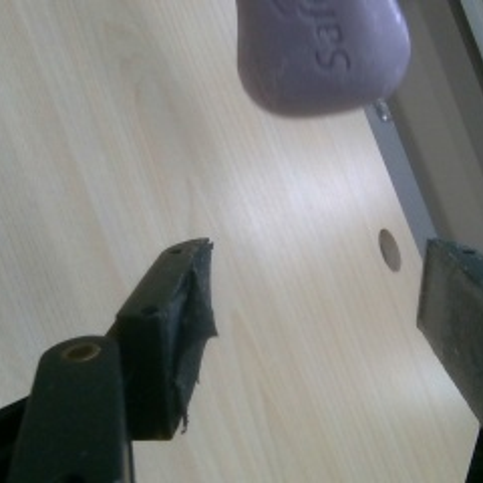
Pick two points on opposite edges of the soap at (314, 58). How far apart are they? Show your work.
Real size ≈ 4.8 cm
Endpoints: (238, 58), (409, 58)
Size in pixels = 409 - 238 = 171 px
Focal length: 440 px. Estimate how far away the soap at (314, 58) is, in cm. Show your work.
Depth = focal length × real size / size in pixels = 440 × 4.8 / 171 = 12.4 cm
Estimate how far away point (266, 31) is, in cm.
11.6
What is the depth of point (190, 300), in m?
0.085
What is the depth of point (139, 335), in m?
0.070
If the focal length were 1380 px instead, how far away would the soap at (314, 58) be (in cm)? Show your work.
Depth = focal length × real size / size in pixels = 1380 × 4.8 / 171 = 38.7 cm
